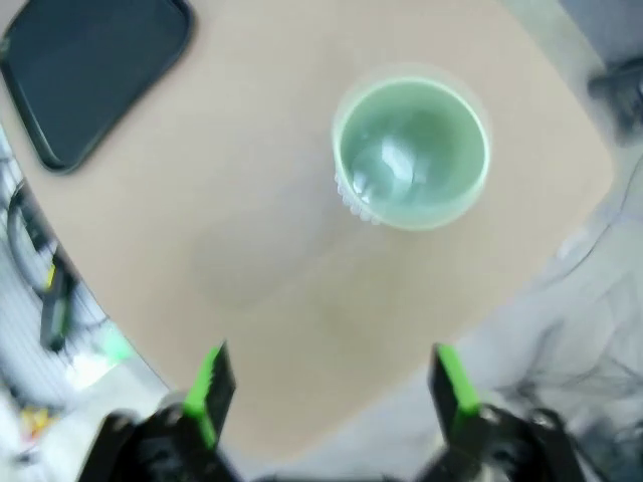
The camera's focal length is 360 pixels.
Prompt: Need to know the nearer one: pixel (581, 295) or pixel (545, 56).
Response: pixel (545, 56)

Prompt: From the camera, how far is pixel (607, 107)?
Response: 44.4 in

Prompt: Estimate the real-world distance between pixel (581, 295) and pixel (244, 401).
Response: 56.8 in

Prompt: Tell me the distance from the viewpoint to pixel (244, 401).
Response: 15.2 in

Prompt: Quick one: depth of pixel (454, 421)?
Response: 3.7 in

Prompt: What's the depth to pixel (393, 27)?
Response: 12.8 in

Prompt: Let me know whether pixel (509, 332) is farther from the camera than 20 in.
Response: yes

